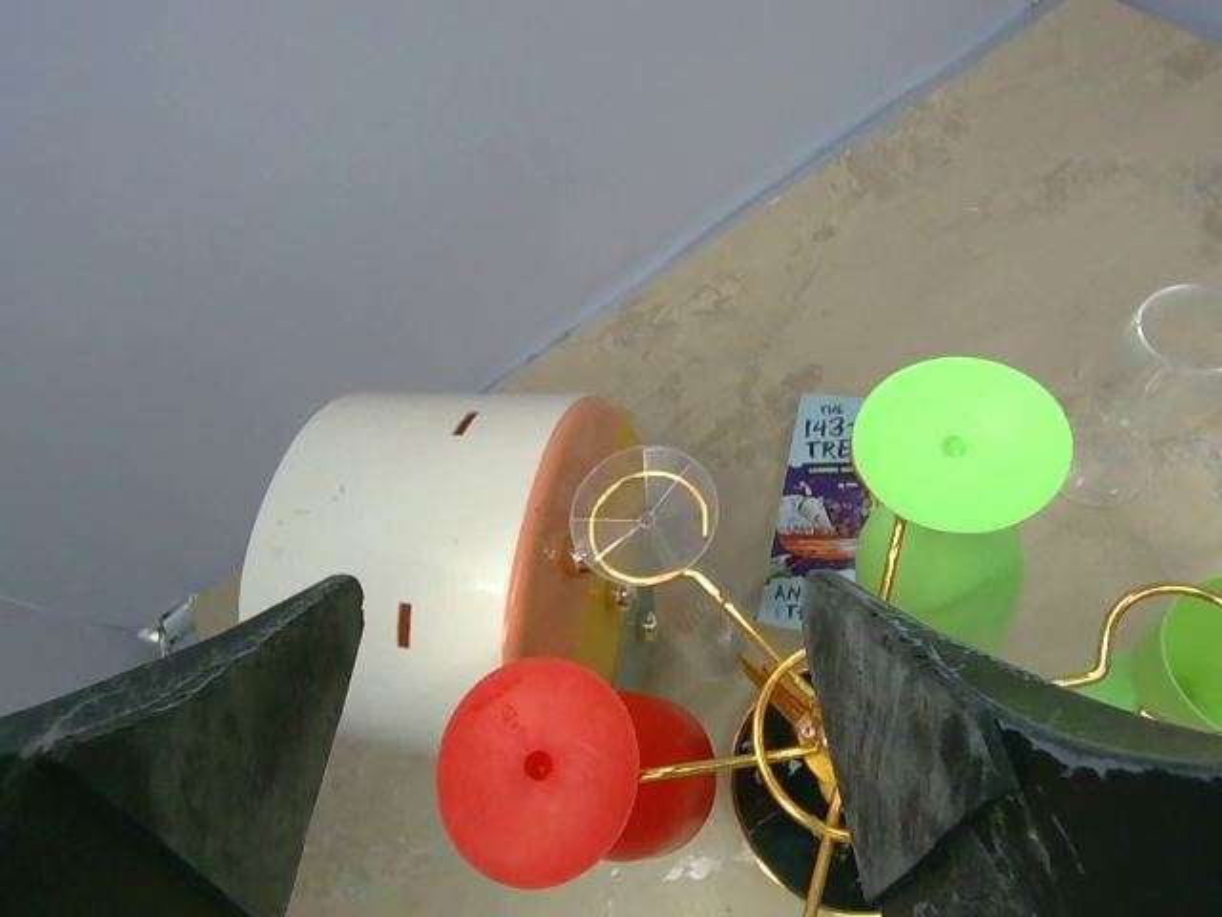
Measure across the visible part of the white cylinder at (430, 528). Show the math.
Actual size ≈ 19.8 cm
Edges: (377, 738), (464, 395)
Apparent size = √((464 - 377)² + (738 - 395)²) = 354 px
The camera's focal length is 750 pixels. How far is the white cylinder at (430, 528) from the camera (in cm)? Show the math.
Depth = focal length × actual size / apparent size = 750 × 19.8 / 354 = 41.9 cm
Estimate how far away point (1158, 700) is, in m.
0.367
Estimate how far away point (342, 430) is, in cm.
43.1
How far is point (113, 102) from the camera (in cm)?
42.3
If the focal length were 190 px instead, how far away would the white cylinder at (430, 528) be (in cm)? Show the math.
Depth = focal length × actual size / apparent size = 190 × 19.8 / 354 = 10.6 cm
